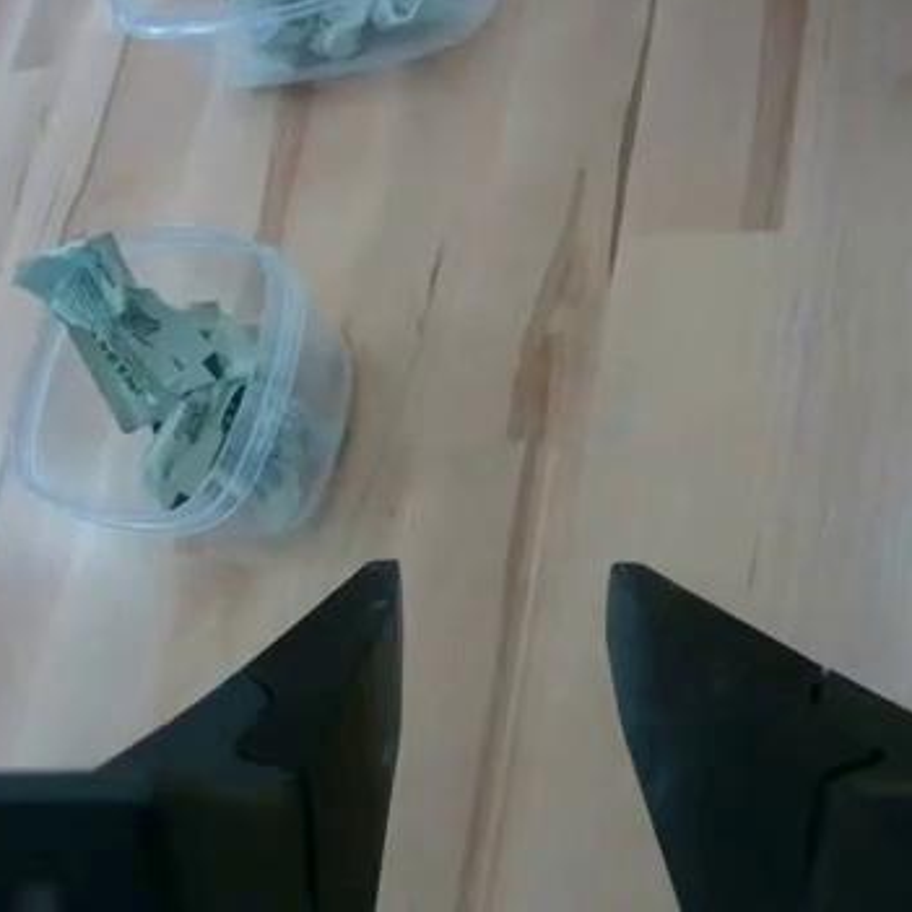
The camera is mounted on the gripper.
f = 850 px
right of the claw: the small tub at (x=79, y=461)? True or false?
false

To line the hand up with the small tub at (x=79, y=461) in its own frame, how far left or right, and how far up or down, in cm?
Go 13.8 cm to the left and 5.2 cm down.

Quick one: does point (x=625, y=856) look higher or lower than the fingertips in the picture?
Point (x=625, y=856) is lower in the picture.

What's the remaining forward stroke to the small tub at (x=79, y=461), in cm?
18.8 cm along the approach axis.

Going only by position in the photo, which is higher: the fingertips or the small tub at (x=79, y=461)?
The small tub at (x=79, y=461) is higher in the photo.

